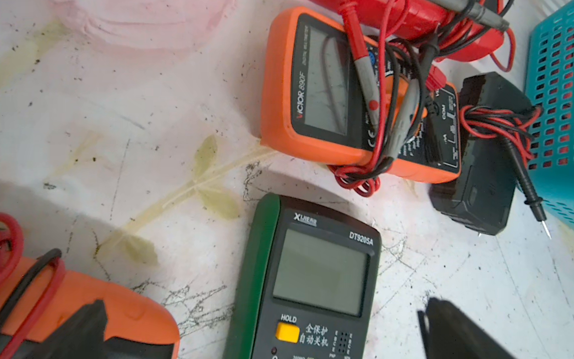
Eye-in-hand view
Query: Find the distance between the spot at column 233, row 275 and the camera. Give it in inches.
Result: 8.3 inches
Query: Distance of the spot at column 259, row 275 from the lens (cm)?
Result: 19.5 centimeters
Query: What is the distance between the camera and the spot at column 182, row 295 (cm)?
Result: 19.5 centimeters
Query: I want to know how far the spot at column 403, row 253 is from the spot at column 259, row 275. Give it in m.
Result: 0.136 meters
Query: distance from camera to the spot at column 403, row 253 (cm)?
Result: 27.9 centimeters
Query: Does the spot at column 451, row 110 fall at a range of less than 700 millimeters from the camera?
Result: yes
